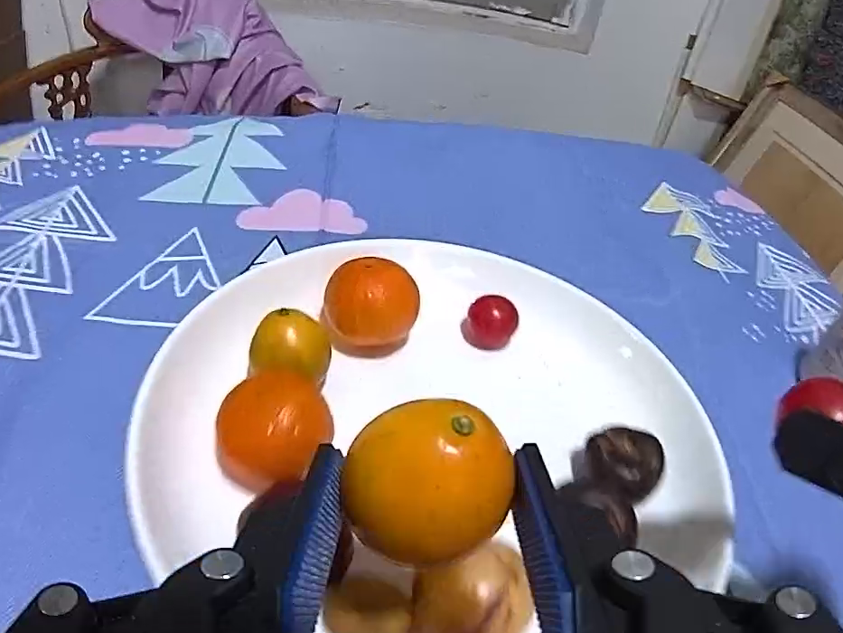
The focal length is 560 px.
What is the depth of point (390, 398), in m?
0.27
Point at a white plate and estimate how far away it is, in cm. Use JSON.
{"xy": [660, 380], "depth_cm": 27.2}
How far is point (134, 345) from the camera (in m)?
0.26
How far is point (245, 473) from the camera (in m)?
0.20
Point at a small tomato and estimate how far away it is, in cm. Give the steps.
Location: (491, 321)
Edges: (477, 348), (503, 297)
Span in the image = √((503 − 477)² + (348 − 297)²) = 57 px
Real span ≈ 3.0 cm
Depth = focal length × real span / span in the image = 560 × 3.0 / 57 = 29.5 cm
